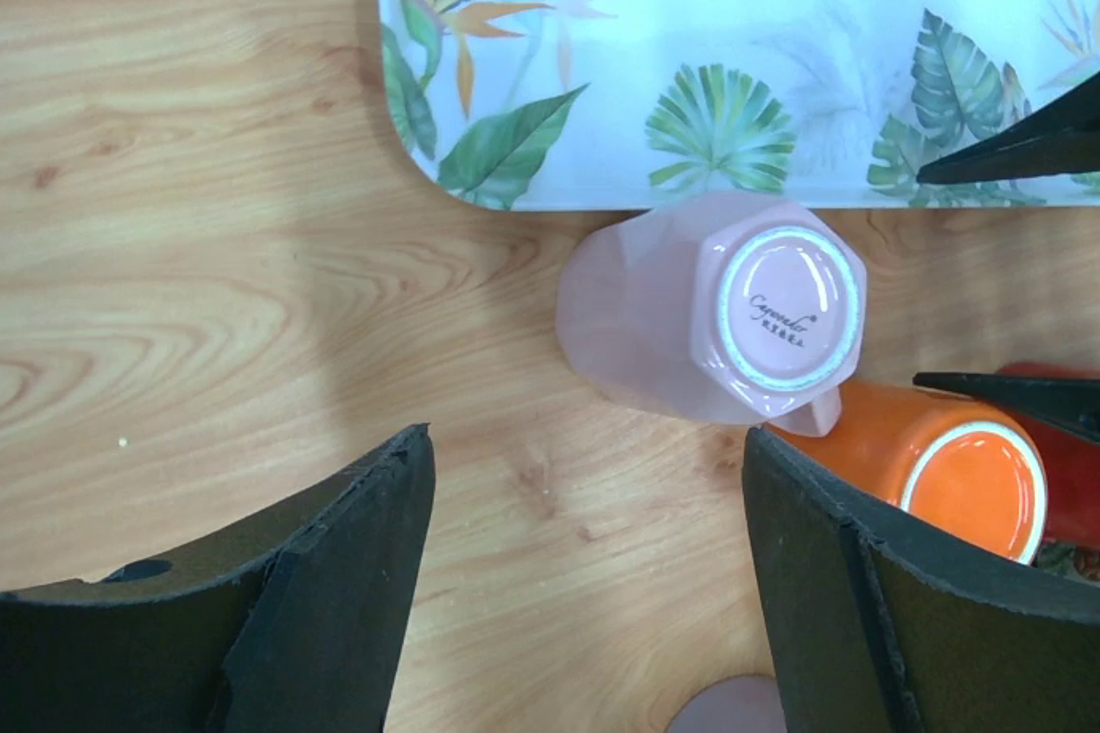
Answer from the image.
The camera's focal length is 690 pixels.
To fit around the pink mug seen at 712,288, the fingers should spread 7.0 centimetres.
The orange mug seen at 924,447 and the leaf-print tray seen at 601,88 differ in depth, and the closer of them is the orange mug.
